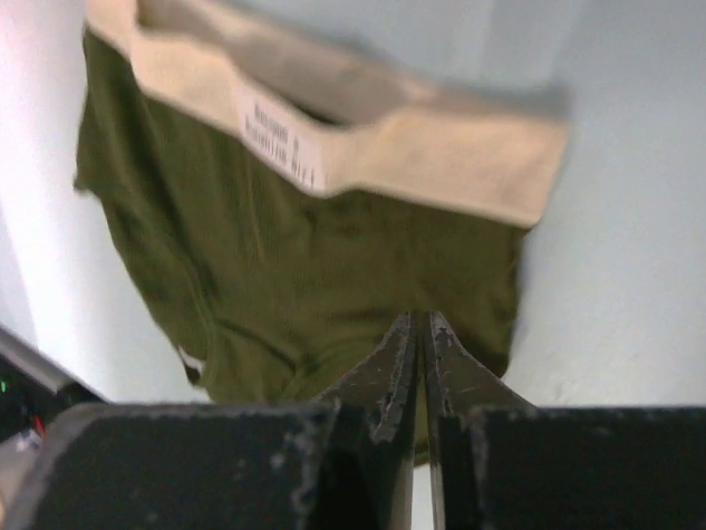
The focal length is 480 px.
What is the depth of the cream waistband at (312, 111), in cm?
20.4
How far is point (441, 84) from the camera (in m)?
0.183
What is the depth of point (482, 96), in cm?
17.8
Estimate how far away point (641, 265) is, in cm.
17.4
